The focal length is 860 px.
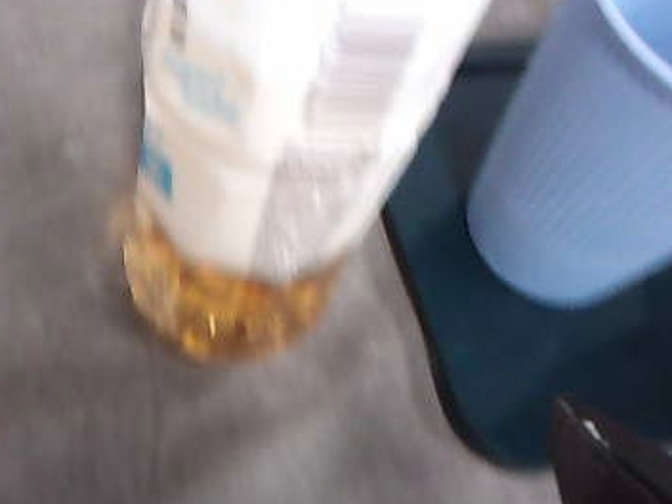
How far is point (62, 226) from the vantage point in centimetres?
26.1

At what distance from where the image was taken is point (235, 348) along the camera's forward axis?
23.0 cm

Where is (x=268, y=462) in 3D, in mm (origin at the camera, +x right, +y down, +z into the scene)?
(-19, 58, 240)

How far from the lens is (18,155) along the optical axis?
0.269 m

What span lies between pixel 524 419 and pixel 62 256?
0.144m

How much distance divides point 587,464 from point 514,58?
24.7 centimetres

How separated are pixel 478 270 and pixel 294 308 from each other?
0.083m

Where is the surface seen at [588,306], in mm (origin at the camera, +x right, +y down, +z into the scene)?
(80, 17, 284)

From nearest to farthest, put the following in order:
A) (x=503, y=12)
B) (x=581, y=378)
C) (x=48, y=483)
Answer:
(x=48, y=483), (x=581, y=378), (x=503, y=12)

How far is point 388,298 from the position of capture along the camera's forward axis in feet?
0.901

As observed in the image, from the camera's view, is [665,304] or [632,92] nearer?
[632,92]

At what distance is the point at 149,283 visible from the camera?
214mm

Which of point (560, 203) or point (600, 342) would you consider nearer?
point (560, 203)

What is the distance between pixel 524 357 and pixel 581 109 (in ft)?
0.278

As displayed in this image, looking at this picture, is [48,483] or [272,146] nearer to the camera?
[272,146]

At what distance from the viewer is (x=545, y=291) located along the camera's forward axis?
27.7cm

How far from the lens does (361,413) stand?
0.833 ft

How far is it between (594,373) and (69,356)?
0.514 feet

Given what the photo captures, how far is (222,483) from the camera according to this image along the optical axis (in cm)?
23.4

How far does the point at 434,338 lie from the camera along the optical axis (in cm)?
26.6

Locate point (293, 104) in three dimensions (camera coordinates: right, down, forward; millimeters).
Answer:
(-7, -25, 143)

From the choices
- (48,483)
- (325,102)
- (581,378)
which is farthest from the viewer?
(581,378)
